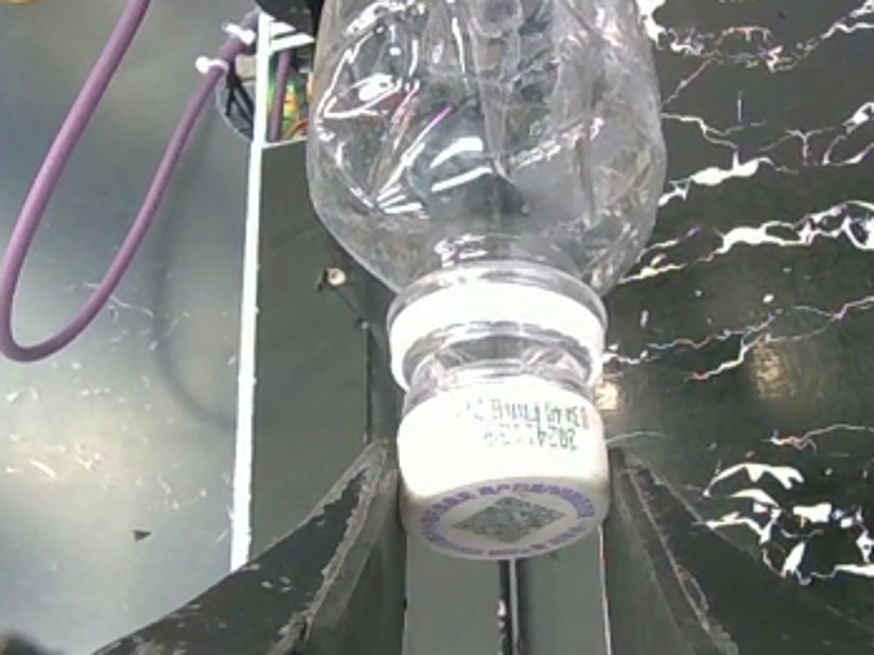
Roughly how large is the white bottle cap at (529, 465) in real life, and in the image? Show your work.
Real span ≈ 2.8 cm
Edge pixels: (402, 476), (607, 459)
Span in the image = √((607 − 402)² + (476 − 459)²) = 206 px
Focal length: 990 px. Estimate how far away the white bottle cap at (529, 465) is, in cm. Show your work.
Distance from the camera = focal length × real span / span in the image = 990 × 2.8 / 206 = 13.5 cm
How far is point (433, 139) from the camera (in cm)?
14.4
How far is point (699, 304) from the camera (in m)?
0.435
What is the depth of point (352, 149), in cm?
14.8
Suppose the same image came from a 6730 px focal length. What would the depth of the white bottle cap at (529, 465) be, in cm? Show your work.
Distance from the camera = focal length × real span / span in the image = 6730 × 2.8 / 206 = 91.5 cm
